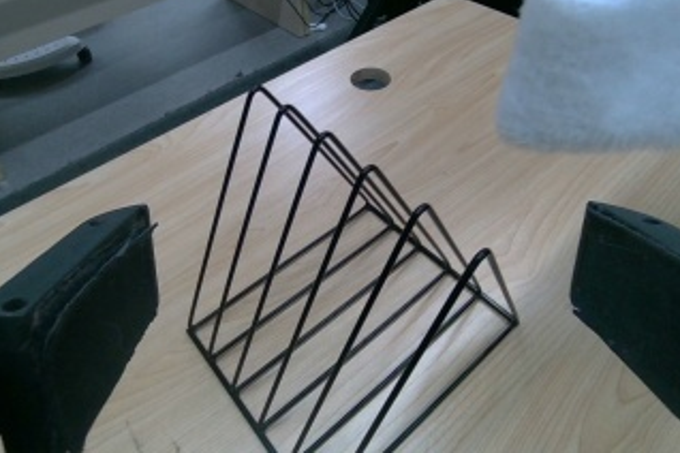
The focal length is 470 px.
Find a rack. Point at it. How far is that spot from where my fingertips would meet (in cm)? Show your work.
Where the fingertips would meet: at (352, 227), depth ~ 11.4 cm
Rack: at (317, 340), depth ~ 34.3 cm
Ahead = object depth - fingertip depth = 34.3 - 11.4 = 22.9 cm
Right of the fingertips ~ -0.6 cm
Down from the fingertips ~ 9.9 cm
Total distance = sqrt(ahead**2 + right**2 + down**2) = sqrt(22.9**2 + (-0.6)**2 + 9.9**2) = 25.0 cm
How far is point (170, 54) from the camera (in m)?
1.765
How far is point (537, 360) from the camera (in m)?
0.323
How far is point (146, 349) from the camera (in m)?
0.347
